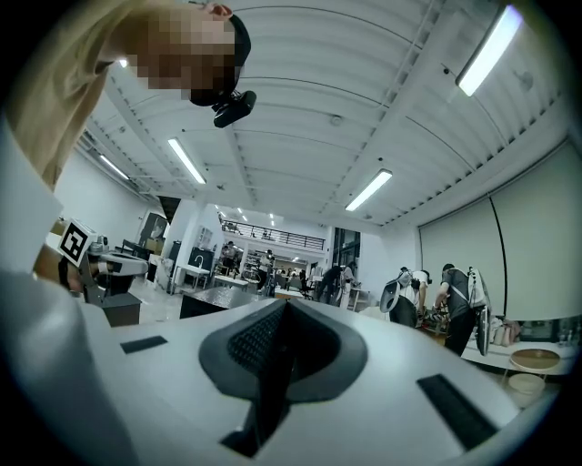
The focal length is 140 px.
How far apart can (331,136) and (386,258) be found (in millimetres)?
3385

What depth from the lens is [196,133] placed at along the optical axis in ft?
5.621

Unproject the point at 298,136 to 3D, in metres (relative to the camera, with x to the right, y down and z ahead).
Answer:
(0.109, -1.291, 1.680)

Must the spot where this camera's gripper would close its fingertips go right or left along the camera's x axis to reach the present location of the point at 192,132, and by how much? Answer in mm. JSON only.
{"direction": "left", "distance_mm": 1609}

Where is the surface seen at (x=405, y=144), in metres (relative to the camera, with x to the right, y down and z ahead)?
(1.526, -1.146, 1.346)

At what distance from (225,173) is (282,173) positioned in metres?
1.251

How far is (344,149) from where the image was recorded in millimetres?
1742

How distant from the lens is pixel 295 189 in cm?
291.8

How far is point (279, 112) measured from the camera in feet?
4.529

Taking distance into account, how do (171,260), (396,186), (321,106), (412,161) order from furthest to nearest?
1. (171,260)
2. (396,186)
3. (412,161)
4. (321,106)

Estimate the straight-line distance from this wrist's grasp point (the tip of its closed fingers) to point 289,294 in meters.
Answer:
2.746

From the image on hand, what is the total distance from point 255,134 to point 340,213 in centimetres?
273.9

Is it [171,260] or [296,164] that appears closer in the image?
[296,164]

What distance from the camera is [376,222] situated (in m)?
3.611

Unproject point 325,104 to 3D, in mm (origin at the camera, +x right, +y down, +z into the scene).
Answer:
(382, -1404, 1197)

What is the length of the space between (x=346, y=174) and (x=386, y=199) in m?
1.199

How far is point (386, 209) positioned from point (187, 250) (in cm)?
511.3

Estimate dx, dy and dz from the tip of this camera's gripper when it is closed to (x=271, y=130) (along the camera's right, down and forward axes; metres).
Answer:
(-0.260, -1.424, 1.545)

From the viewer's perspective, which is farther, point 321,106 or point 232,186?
point 232,186

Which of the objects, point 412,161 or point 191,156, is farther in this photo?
point 191,156

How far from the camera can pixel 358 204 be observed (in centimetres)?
234.3

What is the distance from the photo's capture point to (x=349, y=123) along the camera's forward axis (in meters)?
1.349

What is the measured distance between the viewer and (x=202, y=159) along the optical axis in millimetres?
2311

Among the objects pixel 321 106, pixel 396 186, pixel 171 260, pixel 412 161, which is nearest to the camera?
pixel 321 106

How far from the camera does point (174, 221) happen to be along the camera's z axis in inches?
135.06

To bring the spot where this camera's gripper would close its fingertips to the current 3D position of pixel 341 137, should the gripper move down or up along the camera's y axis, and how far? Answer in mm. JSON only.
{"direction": "up", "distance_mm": 1281}

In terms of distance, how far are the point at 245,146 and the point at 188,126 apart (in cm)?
102.8
